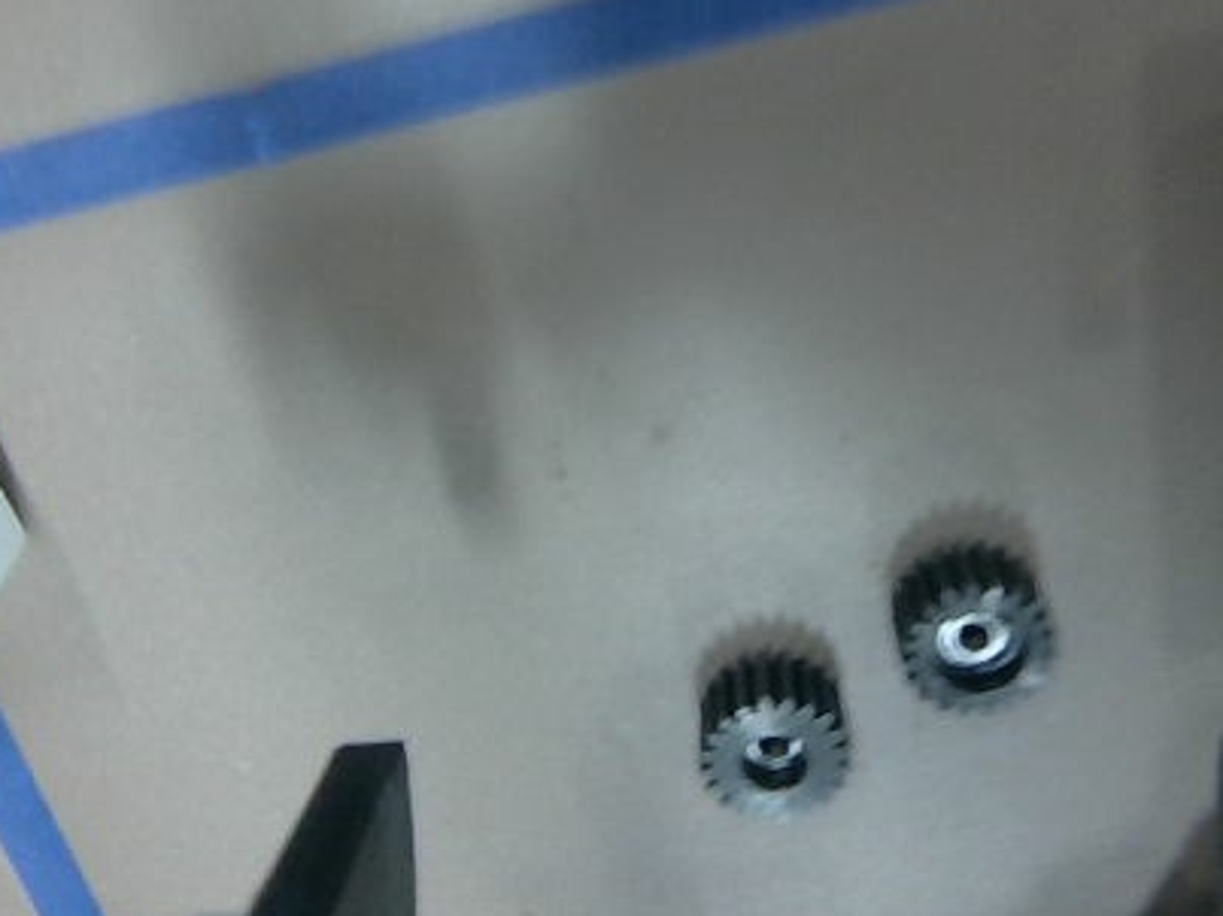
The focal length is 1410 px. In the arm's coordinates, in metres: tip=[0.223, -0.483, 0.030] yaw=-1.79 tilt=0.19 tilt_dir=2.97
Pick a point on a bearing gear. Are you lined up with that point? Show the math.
Bearing gear: at (772, 714)
Going straight down, the gripper lands at: (782, 587)
Error right in the image ≈ -0.002 m
Error up in the image ≈ -0.019 m
Image right, in the arm's axes = (cos(yaw), sin(yaw)) = (cos(-1.79), sin(-1.79)) = (-0.217, -0.976)
Image up, in the arm's axes = (-sin(yaw), cos(yaw)) = (0.976, -0.217)
Move = error right * image right + error up * image up = -0.002 * (-0.217, -0.976) + (-0.019) * (0.976, -0.217) = (-0.018, 0.006) m
New position = tip + move = (0.223, -0.483) + (-0.018, 0.006) = (0.205, -0.477) m
Length of the move = sqrt((-0.018)^2 + 0.006^2) = 0.019 m
Lined up (within 0.02 m)? 0.019 < 0.02, so yes
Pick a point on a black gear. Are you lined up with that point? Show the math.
Black gear: at (969, 608)
Going straight down, the gripper lands at: (782, 587)
Error right in the image ≈ 0.024 m
Error up in the image ≈ 0.002 m
Image right, in the arm's axes = (cos(yaw), sin(yaw)) = (cos(-1.79), sin(-1.79)) = (-0.217, -0.976)
Image up, in the arm's axes = (-sin(yaw), cos(yaw)) = (0.976, -0.217)
Move = error right * image right + error up * image up = 0.024 * (-0.217, -0.976) + 0.002 * (0.976, -0.217) = (-0.003, -0.024) m
New position = tip + move = (0.223, -0.483) + (-0.003, -0.024) = (0.220, -0.507) m
Length of the move = sqrt((-0.003)^2 + (-0.024)^2) = 0.024 m
Lined up (within 0.02 m)? 0.024 >= 0.02, so no
